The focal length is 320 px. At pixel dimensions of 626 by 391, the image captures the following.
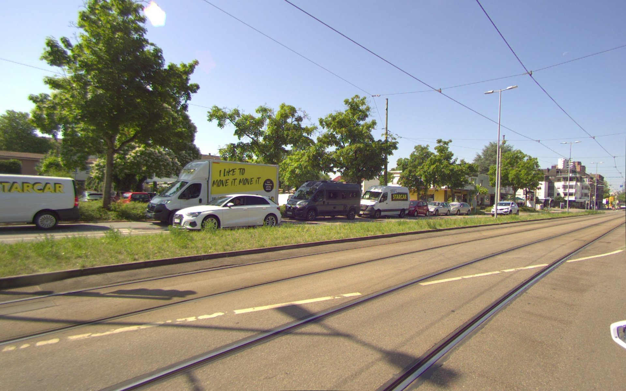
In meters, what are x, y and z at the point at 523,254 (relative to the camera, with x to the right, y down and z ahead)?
(5.73, 1.49, 8.84)

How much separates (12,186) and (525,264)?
52.4 feet

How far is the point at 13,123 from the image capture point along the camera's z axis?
69381 millimetres

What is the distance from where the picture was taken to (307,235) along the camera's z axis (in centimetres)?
982

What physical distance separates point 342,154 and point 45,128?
103ft

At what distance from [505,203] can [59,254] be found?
38.2 m

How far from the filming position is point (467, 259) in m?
7.81

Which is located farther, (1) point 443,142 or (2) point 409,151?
(2) point 409,151

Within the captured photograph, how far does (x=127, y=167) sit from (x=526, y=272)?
34.6 m

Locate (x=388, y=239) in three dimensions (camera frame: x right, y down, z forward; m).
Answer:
(2.48, 1.36, 10.84)

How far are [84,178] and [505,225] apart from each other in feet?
221

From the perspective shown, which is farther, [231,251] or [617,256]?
[617,256]

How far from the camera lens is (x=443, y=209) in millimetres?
34736

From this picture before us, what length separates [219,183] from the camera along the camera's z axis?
1600 centimetres

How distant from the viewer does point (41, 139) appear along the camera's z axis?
237 feet

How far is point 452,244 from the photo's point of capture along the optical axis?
33.6 ft

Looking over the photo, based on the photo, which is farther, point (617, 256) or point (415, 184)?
point (415, 184)

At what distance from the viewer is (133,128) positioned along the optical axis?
17.0m

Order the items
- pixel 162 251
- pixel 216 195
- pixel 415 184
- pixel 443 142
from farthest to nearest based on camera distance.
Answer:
pixel 415 184, pixel 443 142, pixel 216 195, pixel 162 251

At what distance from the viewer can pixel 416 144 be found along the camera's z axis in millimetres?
51019

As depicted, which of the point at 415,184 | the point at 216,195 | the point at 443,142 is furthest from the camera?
the point at 415,184

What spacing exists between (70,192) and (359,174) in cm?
2097

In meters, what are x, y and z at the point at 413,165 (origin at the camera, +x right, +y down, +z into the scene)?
(14.92, -4.71, 48.80)
